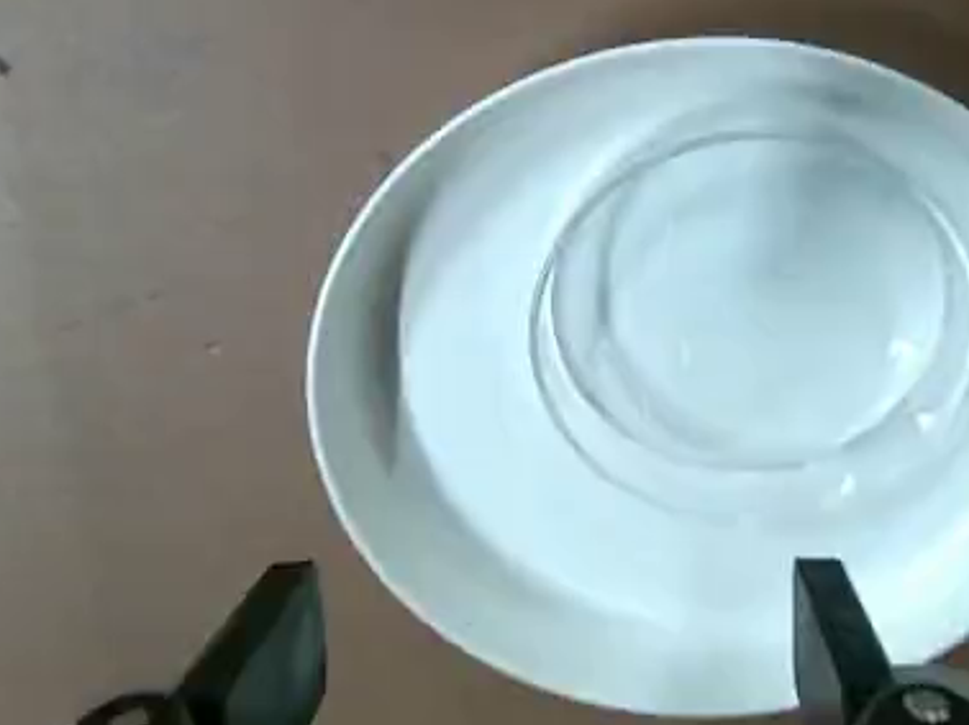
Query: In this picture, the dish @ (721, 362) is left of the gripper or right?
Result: right
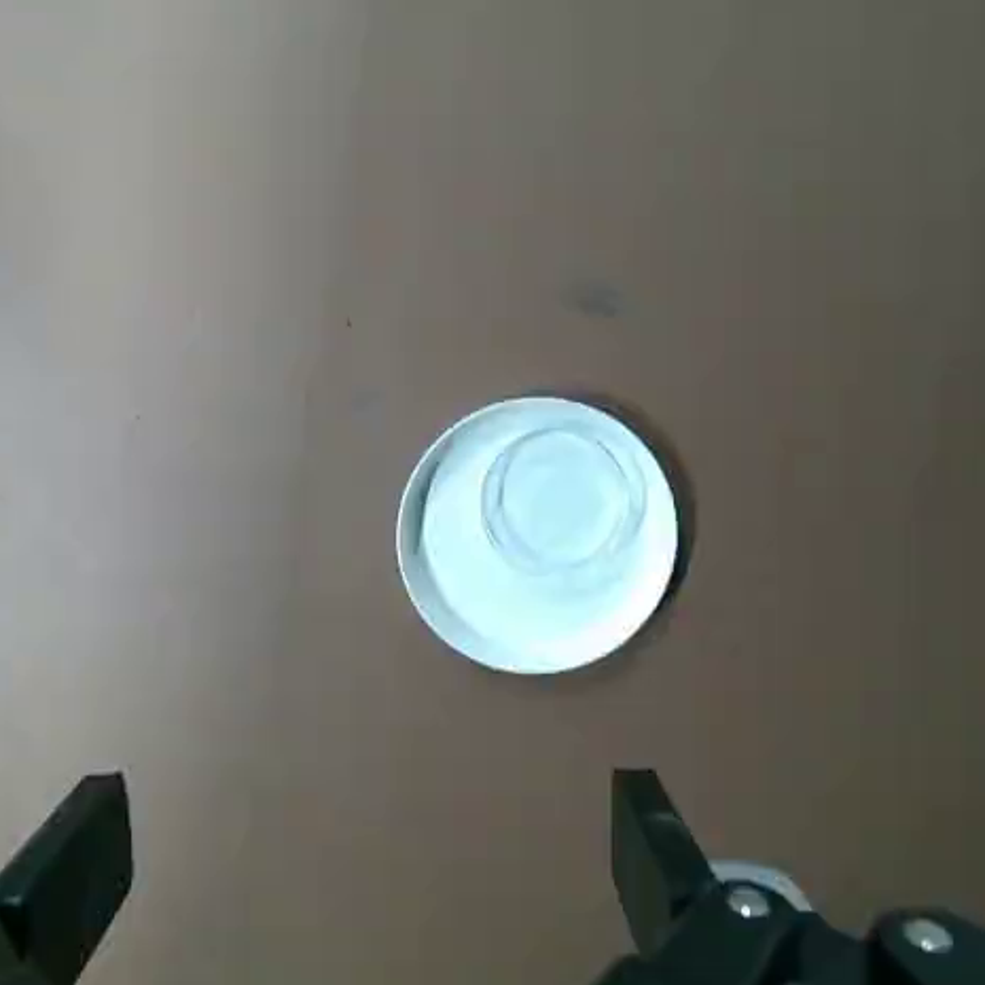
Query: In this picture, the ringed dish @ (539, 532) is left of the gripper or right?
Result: right
